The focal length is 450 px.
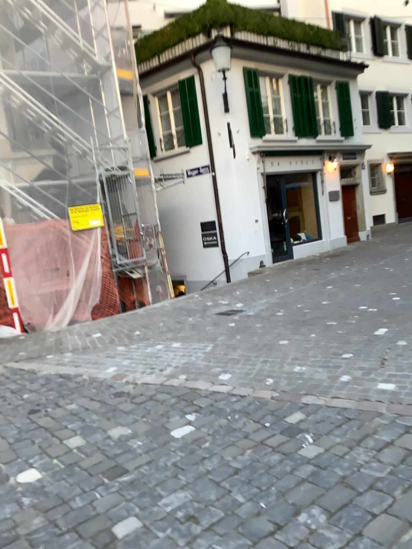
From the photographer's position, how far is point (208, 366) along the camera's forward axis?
4.55 metres

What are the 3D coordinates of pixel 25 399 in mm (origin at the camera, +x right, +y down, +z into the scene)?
(-1672, 1217, 4223)

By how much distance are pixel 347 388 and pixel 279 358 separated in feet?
3.47

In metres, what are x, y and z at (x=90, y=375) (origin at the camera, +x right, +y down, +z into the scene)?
(-1.20, 1.12, 4.73)

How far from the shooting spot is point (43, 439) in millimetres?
3314

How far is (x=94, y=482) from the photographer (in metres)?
2.63

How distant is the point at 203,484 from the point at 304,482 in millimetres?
537

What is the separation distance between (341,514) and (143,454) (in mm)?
1315

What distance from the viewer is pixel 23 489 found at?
2652mm

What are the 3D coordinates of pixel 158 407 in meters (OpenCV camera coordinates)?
(-0.37, 1.12, 3.65)

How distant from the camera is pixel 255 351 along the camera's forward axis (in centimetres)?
481

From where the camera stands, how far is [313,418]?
3.09m

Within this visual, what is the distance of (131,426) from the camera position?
3352 millimetres

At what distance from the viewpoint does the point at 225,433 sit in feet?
9.98

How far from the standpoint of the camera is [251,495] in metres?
2.30
